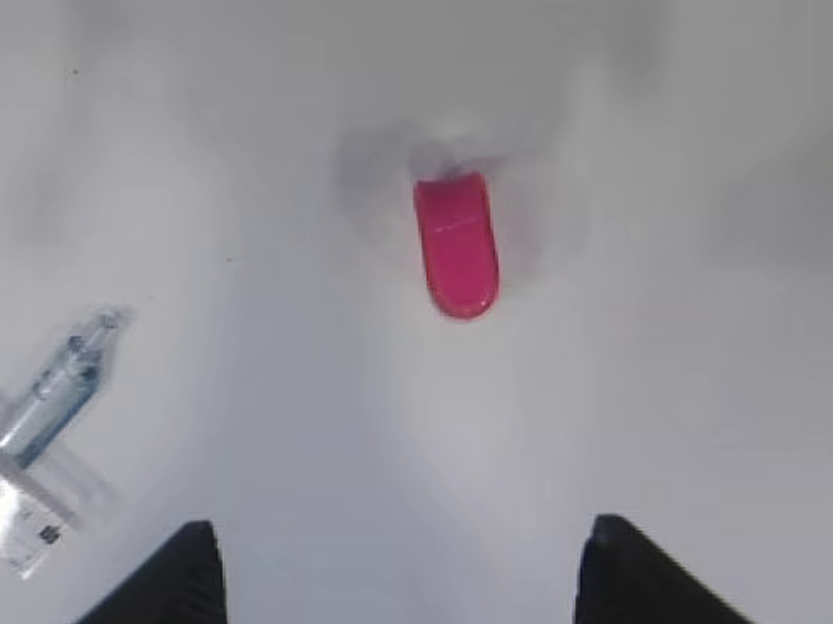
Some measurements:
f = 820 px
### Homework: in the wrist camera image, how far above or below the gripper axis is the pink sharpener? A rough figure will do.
Up 1 inch.

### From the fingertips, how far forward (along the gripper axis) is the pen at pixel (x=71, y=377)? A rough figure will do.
About 5 inches.

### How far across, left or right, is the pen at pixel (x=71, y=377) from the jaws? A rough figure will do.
Left 4 inches.

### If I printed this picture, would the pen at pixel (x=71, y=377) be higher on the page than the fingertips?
Yes.

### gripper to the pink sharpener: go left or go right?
Right.

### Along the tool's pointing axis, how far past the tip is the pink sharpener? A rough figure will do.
About 4 inches.

